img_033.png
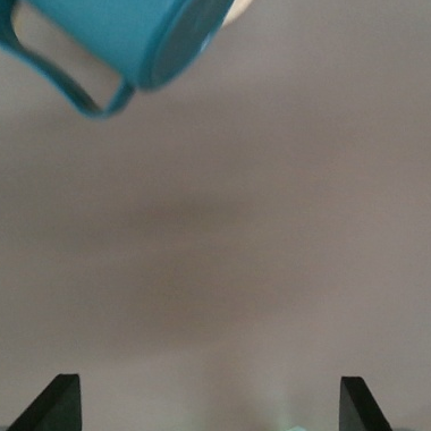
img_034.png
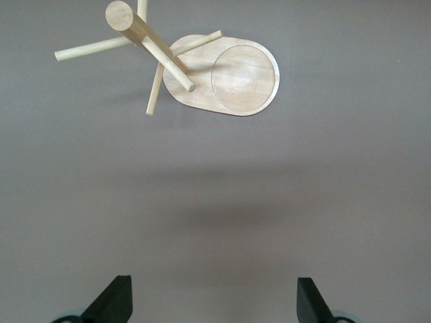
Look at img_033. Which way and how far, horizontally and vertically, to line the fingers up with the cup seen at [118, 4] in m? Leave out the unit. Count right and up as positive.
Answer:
-0.042, +0.151
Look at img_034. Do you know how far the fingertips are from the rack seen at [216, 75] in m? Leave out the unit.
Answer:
0.427
